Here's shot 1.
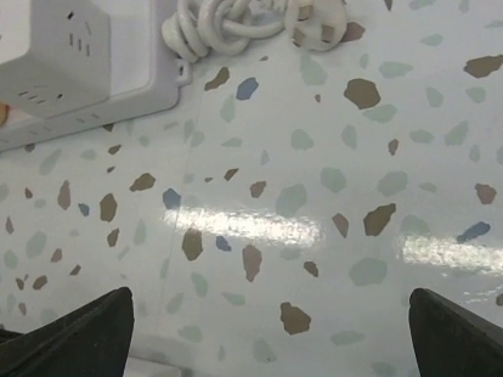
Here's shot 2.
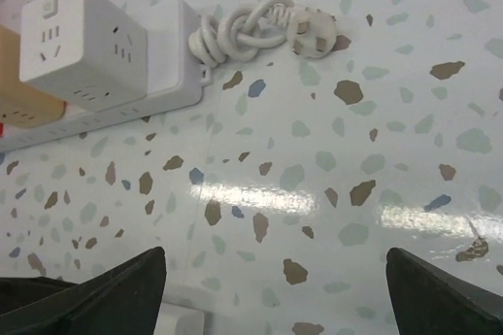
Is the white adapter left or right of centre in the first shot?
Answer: Left.
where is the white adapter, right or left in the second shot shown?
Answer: Left.
